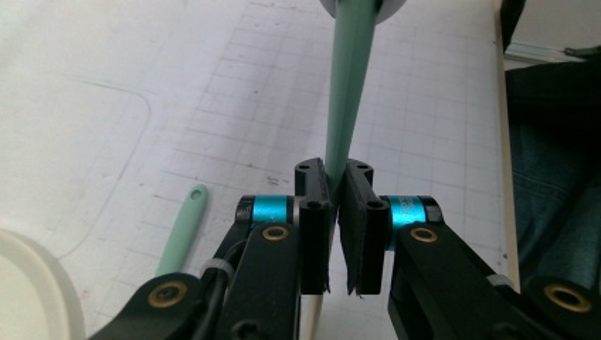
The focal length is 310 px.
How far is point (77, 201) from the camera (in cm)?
21.6
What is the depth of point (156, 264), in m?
0.196
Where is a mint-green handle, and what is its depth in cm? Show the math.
Pixel: (186, 224)
Endpoints: (172, 227), (195, 236)
Span in the image = √((195 − 172)² + (236 − 227)²) = 25 px
Physical span ≈ 1.6 cm
Distance from the camera = focal length × physical span ÷ span in the image = 310 × 1.6 ÷ 25 = 19.8 cm
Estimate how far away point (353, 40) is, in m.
0.073
